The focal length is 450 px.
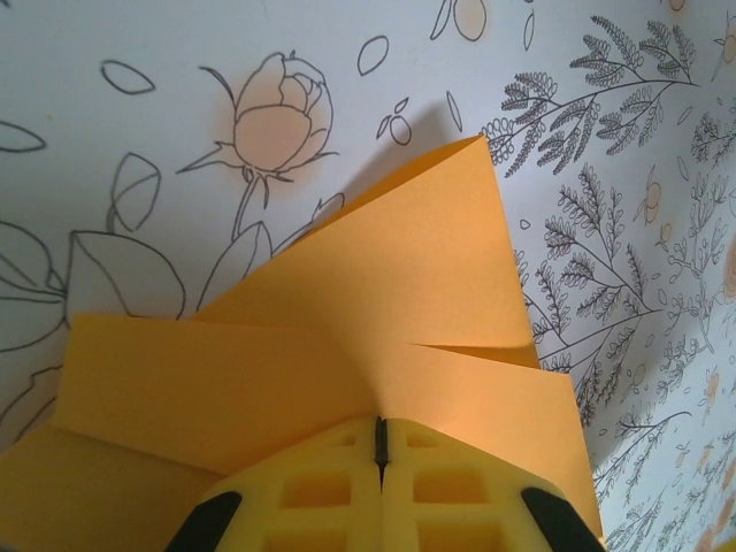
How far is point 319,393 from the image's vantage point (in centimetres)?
8.1

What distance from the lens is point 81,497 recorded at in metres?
0.064

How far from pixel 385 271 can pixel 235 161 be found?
0.033m

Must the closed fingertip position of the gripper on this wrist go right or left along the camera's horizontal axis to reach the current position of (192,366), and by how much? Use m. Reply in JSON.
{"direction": "left", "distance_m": 0.029}

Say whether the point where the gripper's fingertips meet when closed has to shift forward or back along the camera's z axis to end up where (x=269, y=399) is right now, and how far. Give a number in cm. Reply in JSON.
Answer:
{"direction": "back", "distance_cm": 1.8}

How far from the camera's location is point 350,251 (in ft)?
0.265

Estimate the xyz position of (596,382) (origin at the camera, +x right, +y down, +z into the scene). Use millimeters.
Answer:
(77, 36, 152)

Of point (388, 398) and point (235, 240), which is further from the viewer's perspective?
point (388, 398)

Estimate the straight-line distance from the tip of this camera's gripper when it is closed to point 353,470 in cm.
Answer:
2.5

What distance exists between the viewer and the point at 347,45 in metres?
0.074

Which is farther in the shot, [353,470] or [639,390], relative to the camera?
[639,390]

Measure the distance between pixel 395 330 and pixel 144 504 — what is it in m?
0.051

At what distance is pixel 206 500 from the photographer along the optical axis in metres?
0.061

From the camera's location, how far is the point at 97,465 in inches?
2.55

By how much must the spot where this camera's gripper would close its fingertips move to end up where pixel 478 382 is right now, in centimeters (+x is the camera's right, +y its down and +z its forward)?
(2.3, -1.0, 1.1)

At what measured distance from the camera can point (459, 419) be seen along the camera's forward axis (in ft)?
0.340

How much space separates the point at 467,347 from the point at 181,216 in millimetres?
65

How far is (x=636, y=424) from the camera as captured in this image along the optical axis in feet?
0.593

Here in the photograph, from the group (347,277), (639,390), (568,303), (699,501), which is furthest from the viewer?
(699,501)

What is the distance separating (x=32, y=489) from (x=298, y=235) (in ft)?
0.170

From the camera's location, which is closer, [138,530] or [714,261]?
[138,530]

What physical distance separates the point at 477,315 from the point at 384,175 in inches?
1.49

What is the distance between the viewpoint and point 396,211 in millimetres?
84

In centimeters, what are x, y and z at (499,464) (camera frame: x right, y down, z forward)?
(2.0, 2.9, 7.0)

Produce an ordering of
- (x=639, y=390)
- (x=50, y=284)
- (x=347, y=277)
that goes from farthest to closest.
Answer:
1. (x=639, y=390)
2. (x=347, y=277)
3. (x=50, y=284)

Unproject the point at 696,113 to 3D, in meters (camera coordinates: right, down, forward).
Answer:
(0.113, -0.057, 0.155)

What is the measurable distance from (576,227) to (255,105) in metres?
0.096
